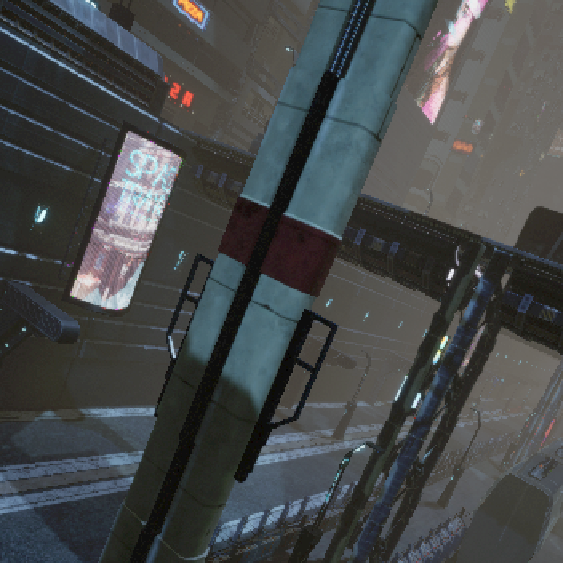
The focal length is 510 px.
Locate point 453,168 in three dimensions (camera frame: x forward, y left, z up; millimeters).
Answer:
(77603, -26504, 16678)

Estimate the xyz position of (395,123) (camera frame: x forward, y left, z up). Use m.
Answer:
(51.07, -11.47, 14.82)

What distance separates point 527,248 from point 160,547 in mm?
16263

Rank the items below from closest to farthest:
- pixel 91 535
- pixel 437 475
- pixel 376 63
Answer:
pixel 376 63
pixel 91 535
pixel 437 475

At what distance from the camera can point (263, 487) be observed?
69.1ft

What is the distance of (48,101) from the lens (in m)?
18.1

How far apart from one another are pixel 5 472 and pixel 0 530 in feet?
9.36

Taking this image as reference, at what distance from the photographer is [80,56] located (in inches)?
750

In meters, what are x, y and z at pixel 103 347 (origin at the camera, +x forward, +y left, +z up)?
(22.27, 7.03, -2.92)

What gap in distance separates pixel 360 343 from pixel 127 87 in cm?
2395

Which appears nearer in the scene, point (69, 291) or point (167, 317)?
point (69, 291)

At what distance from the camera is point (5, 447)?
17.9m

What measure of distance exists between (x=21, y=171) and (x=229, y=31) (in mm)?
19478

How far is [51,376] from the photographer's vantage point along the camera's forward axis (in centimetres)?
2133

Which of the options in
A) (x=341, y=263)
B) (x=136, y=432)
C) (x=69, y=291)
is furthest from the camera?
(x=341, y=263)

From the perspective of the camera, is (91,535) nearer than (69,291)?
Yes

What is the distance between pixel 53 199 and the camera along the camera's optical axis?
19322 millimetres

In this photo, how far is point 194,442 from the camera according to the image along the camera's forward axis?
966 centimetres

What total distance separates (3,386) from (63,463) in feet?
13.1

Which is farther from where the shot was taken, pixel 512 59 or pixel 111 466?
pixel 512 59

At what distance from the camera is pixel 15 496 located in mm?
15581

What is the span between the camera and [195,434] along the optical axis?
32.0 feet

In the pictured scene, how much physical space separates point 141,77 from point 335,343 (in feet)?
68.1
